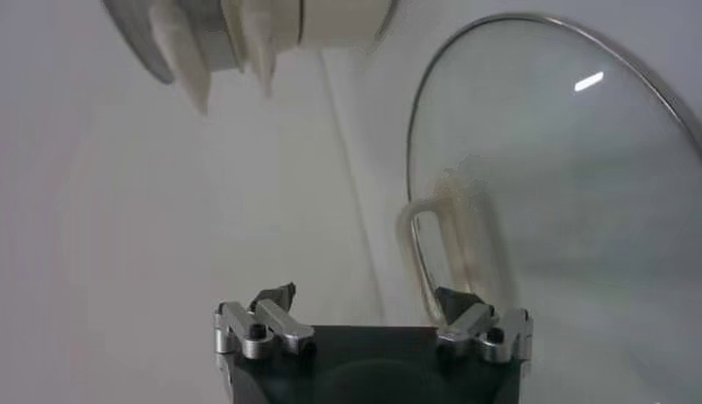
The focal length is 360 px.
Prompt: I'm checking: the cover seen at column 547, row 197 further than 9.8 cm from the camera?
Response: Yes.

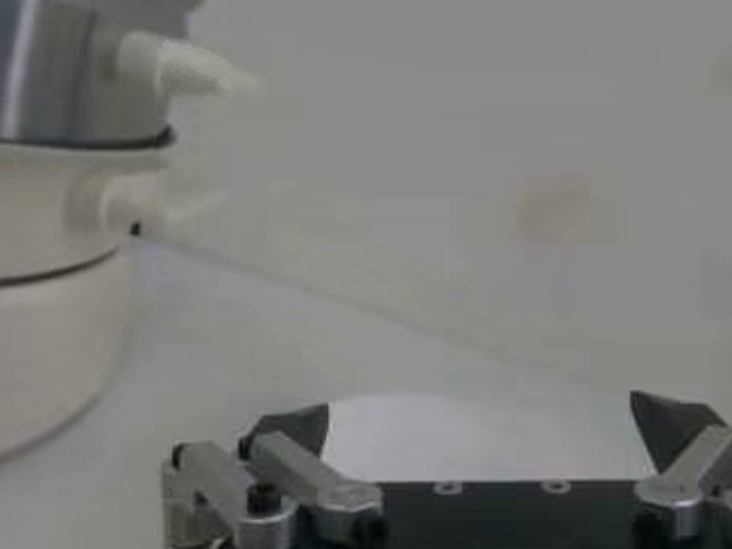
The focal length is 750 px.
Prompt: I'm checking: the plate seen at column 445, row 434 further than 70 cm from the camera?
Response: No.

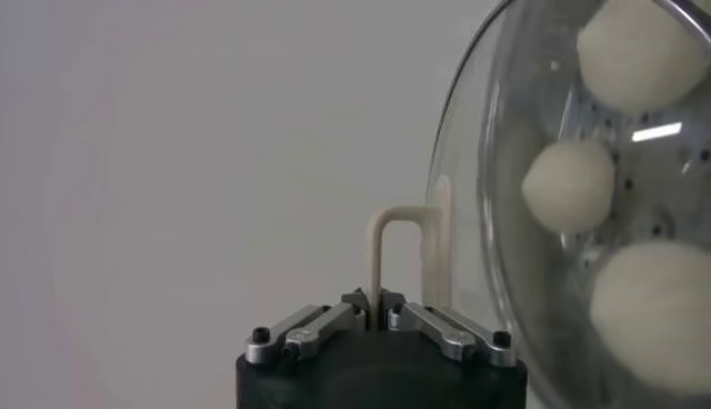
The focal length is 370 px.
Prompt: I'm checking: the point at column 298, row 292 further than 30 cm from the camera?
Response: Yes.

